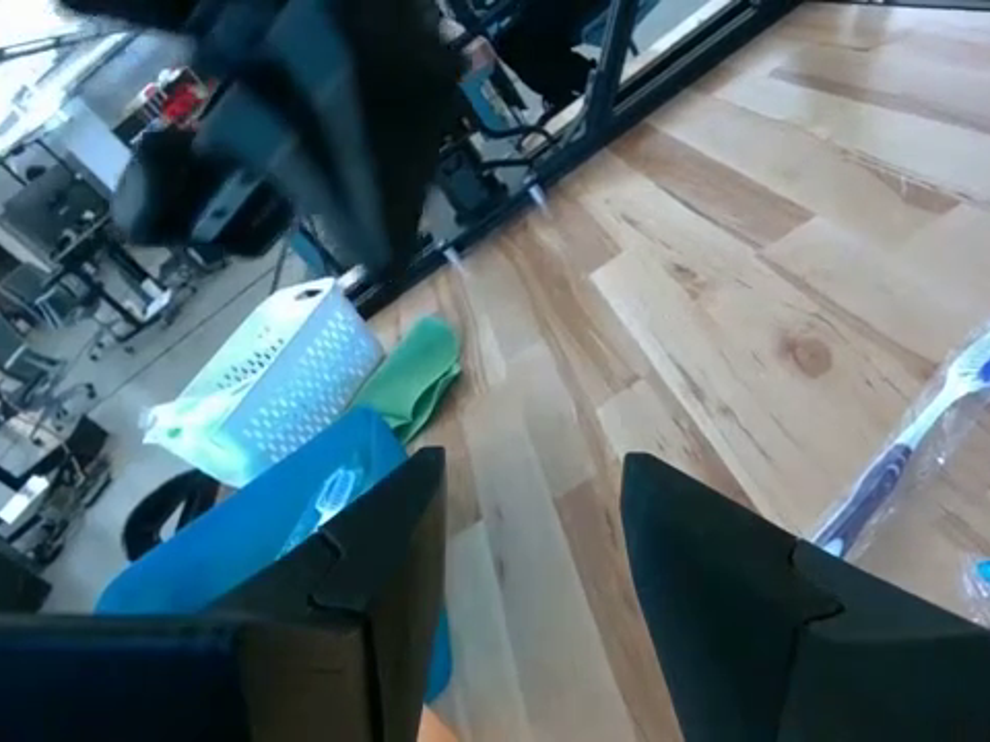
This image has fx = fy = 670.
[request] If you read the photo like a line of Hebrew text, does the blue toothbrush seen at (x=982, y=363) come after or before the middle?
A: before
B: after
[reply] A
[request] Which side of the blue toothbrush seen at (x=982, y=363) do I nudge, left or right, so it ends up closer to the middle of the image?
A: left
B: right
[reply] B
